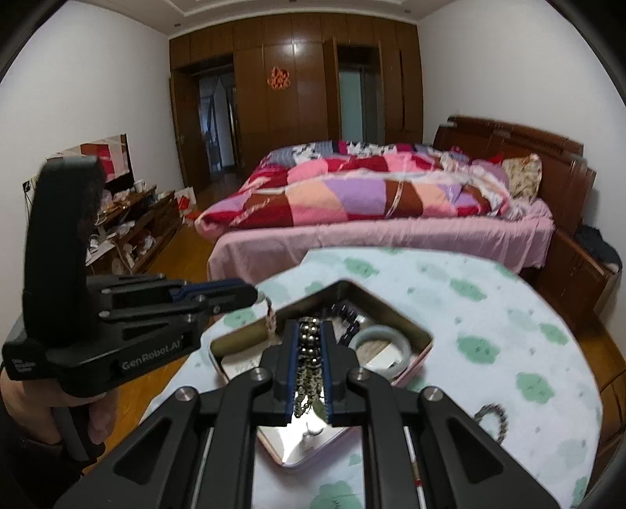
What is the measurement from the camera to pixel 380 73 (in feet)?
7.519

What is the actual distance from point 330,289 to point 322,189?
0.698m

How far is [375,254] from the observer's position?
0.429 metres

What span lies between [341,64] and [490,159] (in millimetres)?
2728

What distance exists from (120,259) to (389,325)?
1705mm

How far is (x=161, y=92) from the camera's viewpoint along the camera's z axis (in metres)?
2.011

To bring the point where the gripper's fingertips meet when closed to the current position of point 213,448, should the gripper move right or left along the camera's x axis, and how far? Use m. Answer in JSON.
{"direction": "left", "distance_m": 0.024}

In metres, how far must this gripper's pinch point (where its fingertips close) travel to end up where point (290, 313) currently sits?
0.154

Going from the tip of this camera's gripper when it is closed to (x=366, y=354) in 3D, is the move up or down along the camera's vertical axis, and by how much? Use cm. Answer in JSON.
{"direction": "down", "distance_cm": 6.5}

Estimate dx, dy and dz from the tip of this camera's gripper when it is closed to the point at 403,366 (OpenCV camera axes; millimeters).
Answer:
(104, 69, 97)

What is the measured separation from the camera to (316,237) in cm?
87.1

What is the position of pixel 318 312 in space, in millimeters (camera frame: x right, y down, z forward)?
(16, 59, 309)

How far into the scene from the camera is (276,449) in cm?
16.9

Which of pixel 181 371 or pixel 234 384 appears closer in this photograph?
pixel 234 384

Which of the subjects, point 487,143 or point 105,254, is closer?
point 105,254

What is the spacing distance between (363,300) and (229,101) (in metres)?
4.866

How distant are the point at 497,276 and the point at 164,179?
318.6 cm

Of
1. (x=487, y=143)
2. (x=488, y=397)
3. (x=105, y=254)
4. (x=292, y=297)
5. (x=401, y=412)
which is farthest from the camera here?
(x=487, y=143)

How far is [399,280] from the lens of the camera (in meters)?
0.364

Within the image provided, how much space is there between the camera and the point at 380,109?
8.772ft

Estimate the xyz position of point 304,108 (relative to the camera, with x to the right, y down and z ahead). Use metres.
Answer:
(-0.013, -2.109, 2.682)

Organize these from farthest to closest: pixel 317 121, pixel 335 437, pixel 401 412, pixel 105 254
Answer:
pixel 317 121, pixel 105 254, pixel 335 437, pixel 401 412

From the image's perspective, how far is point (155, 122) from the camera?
206.6cm

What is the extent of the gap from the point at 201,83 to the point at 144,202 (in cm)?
304.1

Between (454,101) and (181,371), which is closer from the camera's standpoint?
(181,371)

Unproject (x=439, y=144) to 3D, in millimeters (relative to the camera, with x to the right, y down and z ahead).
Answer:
(1551, -1415, 2187)

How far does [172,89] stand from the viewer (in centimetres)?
219.4
